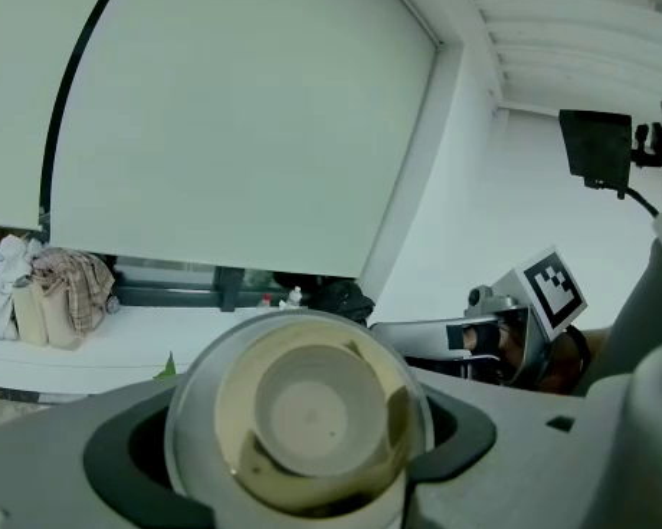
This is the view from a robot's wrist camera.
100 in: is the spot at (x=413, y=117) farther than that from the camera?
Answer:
No.
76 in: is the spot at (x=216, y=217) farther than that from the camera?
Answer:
No.
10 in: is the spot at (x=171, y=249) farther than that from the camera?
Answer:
Yes.
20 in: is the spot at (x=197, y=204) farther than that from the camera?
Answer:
Yes.
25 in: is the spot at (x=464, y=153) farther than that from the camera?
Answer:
Yes.
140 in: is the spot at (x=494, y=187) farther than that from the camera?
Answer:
No.
